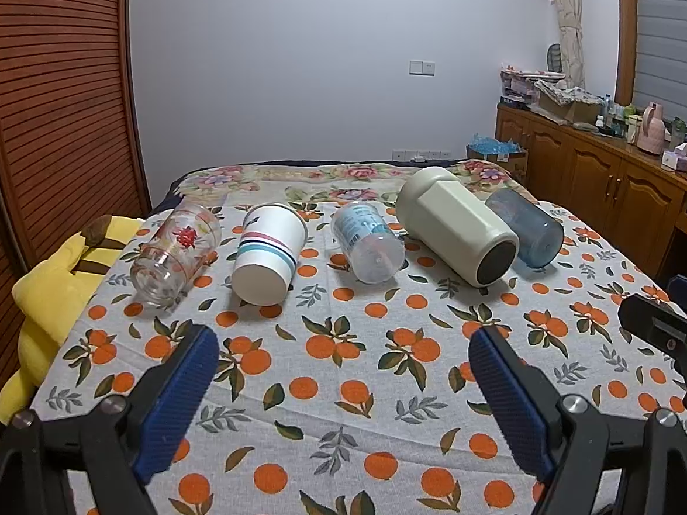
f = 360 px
Q: If this photo were printed on clear film and viewed from the back, would the large cream tumbler near x=437, y=211 be on the left or right of the yellow plush near x=57, y=288?
A: left
Q: If the yellow plush near x=57, y=288 were slid straight up to the top edge of the photo, would it still be in the right half?
A: no
